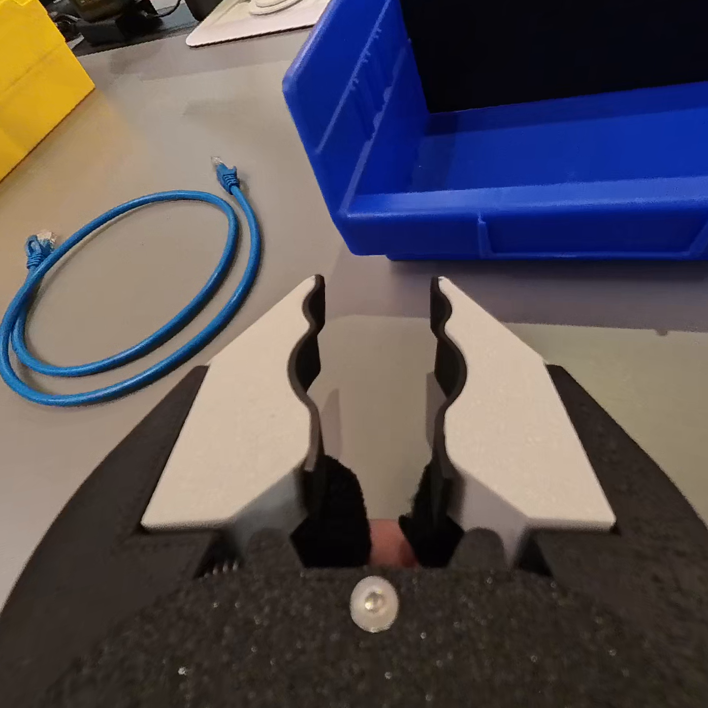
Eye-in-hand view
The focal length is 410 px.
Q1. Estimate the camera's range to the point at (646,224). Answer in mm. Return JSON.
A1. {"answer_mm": 134}

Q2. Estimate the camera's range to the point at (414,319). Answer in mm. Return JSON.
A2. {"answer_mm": 198}

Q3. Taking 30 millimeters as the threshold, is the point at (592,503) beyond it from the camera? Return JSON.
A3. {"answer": true}

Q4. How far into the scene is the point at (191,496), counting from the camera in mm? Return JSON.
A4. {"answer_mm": 70}

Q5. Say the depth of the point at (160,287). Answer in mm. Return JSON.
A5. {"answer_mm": 271}

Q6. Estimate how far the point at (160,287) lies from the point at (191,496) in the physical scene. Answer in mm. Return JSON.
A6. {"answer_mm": 233}

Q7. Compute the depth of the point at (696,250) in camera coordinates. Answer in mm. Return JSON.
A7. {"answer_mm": 136}

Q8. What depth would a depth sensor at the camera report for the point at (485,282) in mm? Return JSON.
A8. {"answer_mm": 195}

